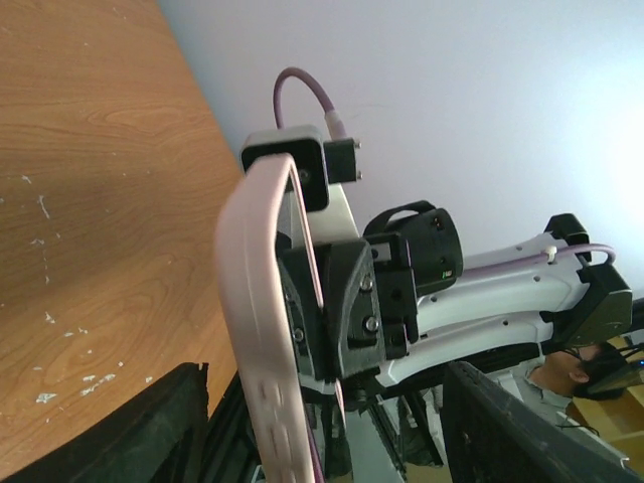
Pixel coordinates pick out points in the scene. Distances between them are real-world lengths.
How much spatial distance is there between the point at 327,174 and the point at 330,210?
0.023 metres

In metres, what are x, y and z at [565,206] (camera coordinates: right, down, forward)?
(0.441, -0.064, 0.699)

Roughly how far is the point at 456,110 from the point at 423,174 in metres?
0.121

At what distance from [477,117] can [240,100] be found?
0.419m

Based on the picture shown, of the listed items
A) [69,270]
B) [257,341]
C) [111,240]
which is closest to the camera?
[257,341]

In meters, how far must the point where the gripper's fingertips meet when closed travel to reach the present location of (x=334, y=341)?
0.052

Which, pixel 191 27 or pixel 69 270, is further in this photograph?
pixel 191 27

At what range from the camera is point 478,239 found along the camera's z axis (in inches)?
29.12

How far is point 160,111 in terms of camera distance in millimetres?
531

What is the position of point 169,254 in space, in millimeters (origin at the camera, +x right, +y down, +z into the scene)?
(-165, 13, 435)

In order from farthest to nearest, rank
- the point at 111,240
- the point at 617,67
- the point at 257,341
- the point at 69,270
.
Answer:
the point at 617,67 → the point at 111,240 → the point at 69,270 → the point at 257,341

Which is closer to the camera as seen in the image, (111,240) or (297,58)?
(111,240)

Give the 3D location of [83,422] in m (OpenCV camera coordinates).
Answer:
(-0.165, 0.125, 0.272)

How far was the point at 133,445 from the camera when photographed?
0.063 metres

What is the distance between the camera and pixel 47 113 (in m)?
0.346

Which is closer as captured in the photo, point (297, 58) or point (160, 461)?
point (160, 461)

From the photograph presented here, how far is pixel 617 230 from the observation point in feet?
2.295

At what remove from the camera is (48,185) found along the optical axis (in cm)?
31.9

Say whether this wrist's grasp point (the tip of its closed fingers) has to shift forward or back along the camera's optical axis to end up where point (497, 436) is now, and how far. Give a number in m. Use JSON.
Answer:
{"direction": "back", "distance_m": 0.027}

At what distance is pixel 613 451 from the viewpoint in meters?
0.600

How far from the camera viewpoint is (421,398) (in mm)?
1436

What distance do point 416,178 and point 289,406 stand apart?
0.679 metres

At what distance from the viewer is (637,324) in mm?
669

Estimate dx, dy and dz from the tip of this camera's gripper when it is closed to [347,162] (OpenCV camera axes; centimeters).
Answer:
(1.4, -7.7, 11.0)

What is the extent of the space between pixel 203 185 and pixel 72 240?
0.857 ft

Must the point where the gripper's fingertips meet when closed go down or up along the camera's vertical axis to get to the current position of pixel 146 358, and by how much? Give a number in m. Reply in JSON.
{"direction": "down", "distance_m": 0.068}

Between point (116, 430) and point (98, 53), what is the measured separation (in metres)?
0.508
